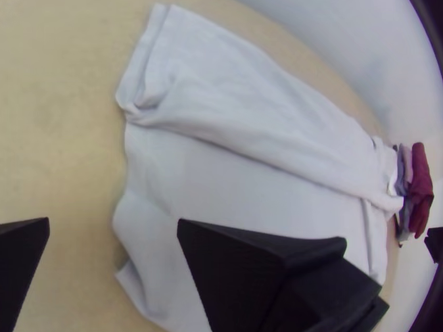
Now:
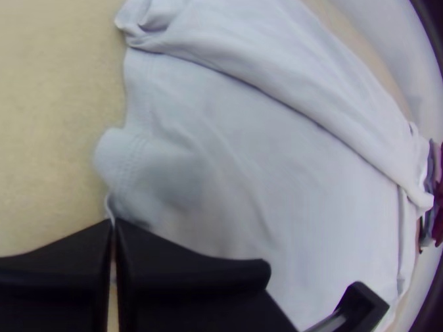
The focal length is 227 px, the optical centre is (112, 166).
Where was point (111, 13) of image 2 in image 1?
[111, 86]
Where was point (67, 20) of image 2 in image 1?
[74, 92]
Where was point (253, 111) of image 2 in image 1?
[220, 167]
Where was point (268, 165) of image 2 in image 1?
[232, 206]
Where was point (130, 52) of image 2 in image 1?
[128, 126]
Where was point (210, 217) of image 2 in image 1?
hidden
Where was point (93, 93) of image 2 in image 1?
[101, 160]
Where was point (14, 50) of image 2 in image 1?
[31, 118]
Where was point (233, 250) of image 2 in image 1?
hidden
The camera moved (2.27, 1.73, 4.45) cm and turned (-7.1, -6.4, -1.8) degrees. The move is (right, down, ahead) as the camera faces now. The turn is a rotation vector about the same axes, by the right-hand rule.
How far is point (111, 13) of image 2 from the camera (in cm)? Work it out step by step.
Match in image 1: (111, 86)
Lens distortion: too large to triangulate
Depth by eye ≈ 13.7 cm
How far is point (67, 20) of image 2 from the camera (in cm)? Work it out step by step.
Match in image 1: (74, 92)
Lens distortion: too large to triangulate
Depth by eye ≈ 13.7 cm
